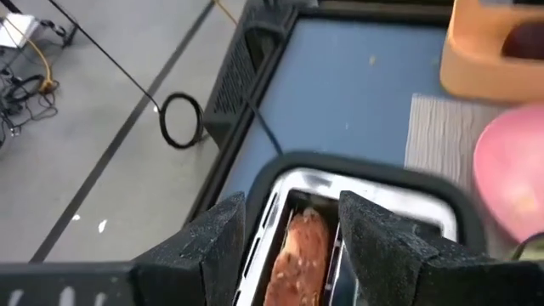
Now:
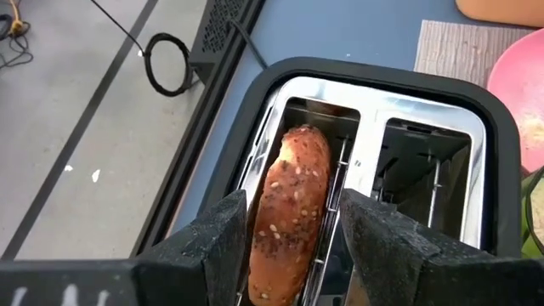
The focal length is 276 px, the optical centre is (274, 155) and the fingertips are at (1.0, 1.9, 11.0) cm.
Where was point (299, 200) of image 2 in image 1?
[300, 289]
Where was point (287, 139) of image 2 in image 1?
[292, 229]
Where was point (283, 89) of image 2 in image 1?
[286, 178]
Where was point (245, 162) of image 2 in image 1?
[253, 243]
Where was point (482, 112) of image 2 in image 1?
[452, 203]
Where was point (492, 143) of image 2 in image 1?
[462, 230]
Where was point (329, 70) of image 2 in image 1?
[326, 164]
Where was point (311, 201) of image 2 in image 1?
[311, 289]
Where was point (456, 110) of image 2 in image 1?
[431, 201]
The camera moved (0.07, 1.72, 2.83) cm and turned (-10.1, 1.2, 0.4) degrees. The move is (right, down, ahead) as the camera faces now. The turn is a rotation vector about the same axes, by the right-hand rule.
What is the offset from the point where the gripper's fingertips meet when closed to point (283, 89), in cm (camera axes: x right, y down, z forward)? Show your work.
In image 1: (286, 178)
Lens distortion: small
Corrected for the turn = (286, 178) rotated by (10.1, -1.2, -0.4) degrees = (280, 129)
Disparity in y = 129 - 89 = 40 px
Pixels from centre = 129 - 155 = -26 px
Depth = (focal length * move down - pixels from centre * move ahead) / disparity = (276 * 1.72 - (-26) * 2.83) / 40 = (474.72 - (-73.58)) / 40 = 548.3 / 40 = 13.7 cm
Right of the camera = (x - centre x) * depth / focal length = (283 - 274) * 13.7 / 276 = 0.4 cm
Down from the camera = (y - centre y) * depth / focal length = (89 - 155) * 13.7 / 276 = -3.3 cm
Offset = (right, down, depth) - fingertips = (0.4, -3.3, 13.7) - (1.0, 1.9, 11.0) = (-0.6, -5.2, 2.7) cm
Is that point where the fingertips would close? no
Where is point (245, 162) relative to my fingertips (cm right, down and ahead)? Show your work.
In image 1: (253, 243)
Lens distortion: small
Corrected for the turn = (253, 243) rotated by (10.1, -1.2, -0.4) degrees = (249, 192)
Disparity in y = 192 - 162 = 30 px
Pixels from centre = 192 - 155 = 37 px
Depth = (focal length * move down - pixels from centre * move ahead) / disparity = (276 * 1.72 - 37 * 2.83) / 30 = (474.72 - 104.71) / 30 = 370.01 / 30 = 12.3 cm
Right of the camera = (x - centre x) * depth / focal length = (245 - 274) * 12.3 / 276 = -1.3 cm
Down from the camera = (y - centre y) * depth / focal length = (162 - 155) * 12.3 / 276 = 0.3 cm
Offset = (right, down, depth) - fingertips = (-1.3, 0.3, 12.3) - (1.0, 1.9, 11.0) = (-2.3, -1.6, 1.3) cm
Is that point where the fingertips would close? no
